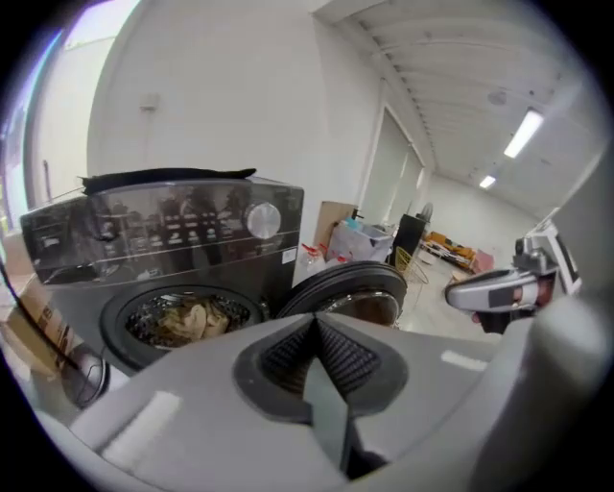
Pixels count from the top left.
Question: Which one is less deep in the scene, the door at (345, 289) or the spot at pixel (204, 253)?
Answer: the spot at pixel (204, 253)

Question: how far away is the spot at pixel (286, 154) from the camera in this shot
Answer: 90.9cm

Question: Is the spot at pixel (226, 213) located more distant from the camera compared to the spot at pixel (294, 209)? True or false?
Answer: false

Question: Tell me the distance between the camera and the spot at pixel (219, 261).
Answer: 22.4cm

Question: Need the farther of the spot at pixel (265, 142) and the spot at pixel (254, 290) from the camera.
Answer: the spot at pixel (265, 142)

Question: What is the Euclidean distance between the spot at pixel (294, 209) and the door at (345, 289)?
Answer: 21.5cm

